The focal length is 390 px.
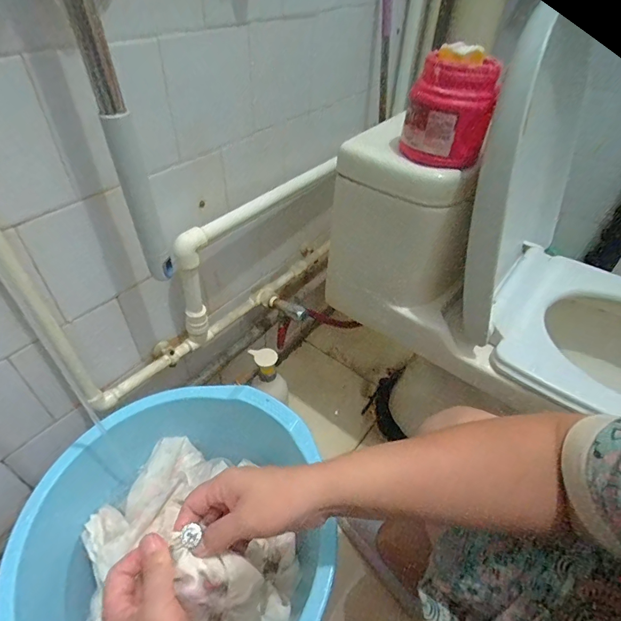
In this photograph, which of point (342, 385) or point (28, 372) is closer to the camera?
point (28, 372)

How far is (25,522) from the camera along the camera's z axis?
443 mm

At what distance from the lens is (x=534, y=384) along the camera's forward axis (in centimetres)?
54.3

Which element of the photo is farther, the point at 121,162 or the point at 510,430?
the point at 121,162

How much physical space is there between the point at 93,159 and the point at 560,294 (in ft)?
2.535

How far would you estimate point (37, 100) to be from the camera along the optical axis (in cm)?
39.5

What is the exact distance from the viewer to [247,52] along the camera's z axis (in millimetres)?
550

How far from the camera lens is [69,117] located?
1.388 ft

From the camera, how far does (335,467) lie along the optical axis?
1.050 ft

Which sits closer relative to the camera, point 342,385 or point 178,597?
point 178,597

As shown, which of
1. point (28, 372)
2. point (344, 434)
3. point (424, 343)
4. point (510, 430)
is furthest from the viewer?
point (344, 434)

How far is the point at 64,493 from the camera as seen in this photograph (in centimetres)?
48.6

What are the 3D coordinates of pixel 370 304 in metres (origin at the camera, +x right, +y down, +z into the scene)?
(0.100, -0.009, 0.658)

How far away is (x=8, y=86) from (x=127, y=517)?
51.0 centimetres

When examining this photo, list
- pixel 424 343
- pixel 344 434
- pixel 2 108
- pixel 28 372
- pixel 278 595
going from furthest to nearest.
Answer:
pixel 344 434
pixel 424 343
pixel 28 372
pixel 278 595
pixel 2 108

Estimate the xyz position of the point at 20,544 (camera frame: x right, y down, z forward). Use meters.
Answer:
(-0.316, 0.255, 0.429)

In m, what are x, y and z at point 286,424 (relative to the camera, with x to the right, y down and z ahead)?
(-0.032, 0.150, 0.515)

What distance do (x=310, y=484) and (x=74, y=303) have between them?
41.0 cm

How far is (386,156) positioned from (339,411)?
653mm

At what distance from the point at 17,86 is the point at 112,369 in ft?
1.328

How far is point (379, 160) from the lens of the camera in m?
0.516

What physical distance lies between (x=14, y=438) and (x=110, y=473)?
14.1 centimetres

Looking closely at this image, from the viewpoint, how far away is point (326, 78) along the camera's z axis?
88.7 cm
